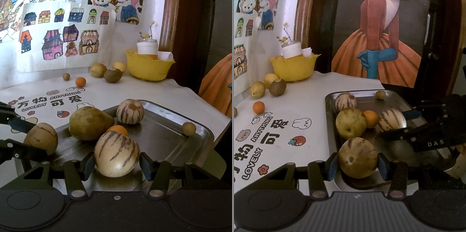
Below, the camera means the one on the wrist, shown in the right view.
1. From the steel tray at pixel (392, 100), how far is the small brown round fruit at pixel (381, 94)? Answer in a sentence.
The steel tray at pixel (392, 100) and the small brown round fruit at pixel (381, 94) are 1.6 in apart.
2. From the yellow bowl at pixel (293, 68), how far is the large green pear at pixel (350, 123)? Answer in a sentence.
The yellow bowl at pixel (293, 68) and the large green pear at pixel (350, 123) are 14.2 in apart.
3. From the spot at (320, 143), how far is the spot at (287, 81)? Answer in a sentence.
The spot at (320, 143) and the spot at (287, 81) are 14.4 in apart.
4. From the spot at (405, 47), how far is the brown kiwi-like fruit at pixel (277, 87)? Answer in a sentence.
The spot at (405, 47) and the brown kiwi-like fruit at pixel (277, 87) are 30.8 in apart.
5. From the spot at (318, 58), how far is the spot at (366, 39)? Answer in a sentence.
The spot at (318, 58) and the spot at (366, 39) are 12.8 in apart.
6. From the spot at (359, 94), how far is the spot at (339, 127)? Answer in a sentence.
The spot at (359, 94) and the spot at (339, 127) are 7.7 in apart.
